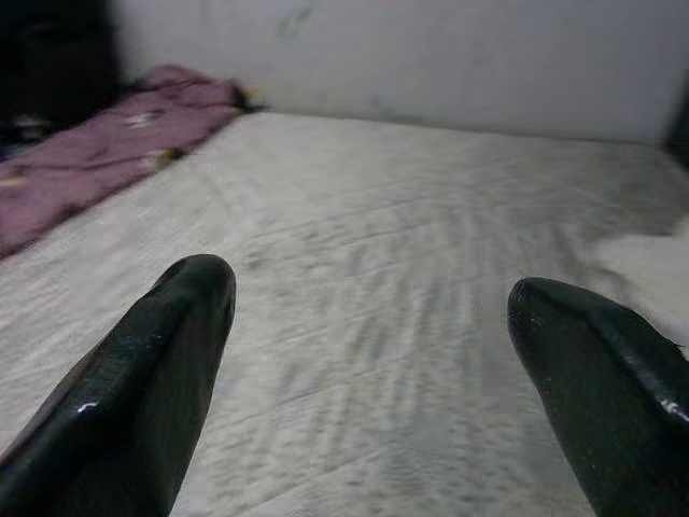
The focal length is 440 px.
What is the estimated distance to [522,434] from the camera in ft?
1.608

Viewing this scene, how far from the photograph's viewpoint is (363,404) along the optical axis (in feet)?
1.719

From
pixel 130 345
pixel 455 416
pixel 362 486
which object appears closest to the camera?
pixel 130 345

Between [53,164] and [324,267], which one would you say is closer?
[324,267]

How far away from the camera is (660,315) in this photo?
0.488m

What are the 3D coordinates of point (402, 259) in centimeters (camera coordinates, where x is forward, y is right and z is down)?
(78.3, 10.2, 0.4)

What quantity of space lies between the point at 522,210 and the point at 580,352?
934mm

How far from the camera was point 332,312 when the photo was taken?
66.3cm

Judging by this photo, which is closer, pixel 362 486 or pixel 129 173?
pixel 362 486

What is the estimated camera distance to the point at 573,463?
0.076m

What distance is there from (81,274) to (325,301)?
431mm

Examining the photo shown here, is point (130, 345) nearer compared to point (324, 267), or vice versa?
point (130, 345)

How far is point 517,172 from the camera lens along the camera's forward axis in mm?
1101

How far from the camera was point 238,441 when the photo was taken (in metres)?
0.483

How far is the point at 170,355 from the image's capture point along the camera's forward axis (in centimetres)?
6.7

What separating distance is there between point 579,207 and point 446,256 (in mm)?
382

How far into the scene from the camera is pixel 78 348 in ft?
1.984

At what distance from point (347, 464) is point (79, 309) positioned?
1.589ft

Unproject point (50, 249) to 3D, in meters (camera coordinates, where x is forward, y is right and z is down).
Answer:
(0.822, -0.554, -0.014)

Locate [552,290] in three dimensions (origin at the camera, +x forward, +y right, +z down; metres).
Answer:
(0.089, 0.043, 0.007)

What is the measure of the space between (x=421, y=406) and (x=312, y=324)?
199 mm

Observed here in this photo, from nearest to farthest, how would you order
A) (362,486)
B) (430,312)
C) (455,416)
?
(362,486)
(455,416)
(430,312)

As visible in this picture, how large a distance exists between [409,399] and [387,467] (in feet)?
0.311
